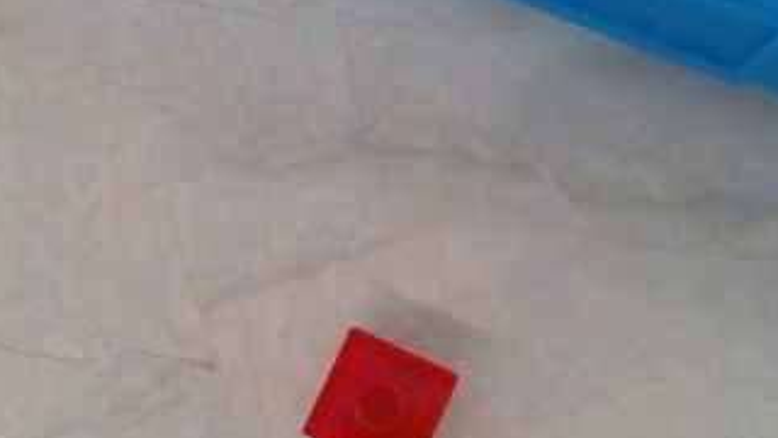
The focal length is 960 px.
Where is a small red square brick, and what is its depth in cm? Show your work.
Position in the image: (380, 405)
Opposite edges: (328, 380), (434, 430)
Size in the image = √((434 − 328)² + (430 − 380)²) = 117 px
Actual size ≈ 3.1 cm
Depth = focal length × actual size ÷ size in the image = 960 × 3.1 ÷ 117 = 25.4 cm
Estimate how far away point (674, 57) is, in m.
0.26
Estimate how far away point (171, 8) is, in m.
0.31
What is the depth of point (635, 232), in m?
0.28
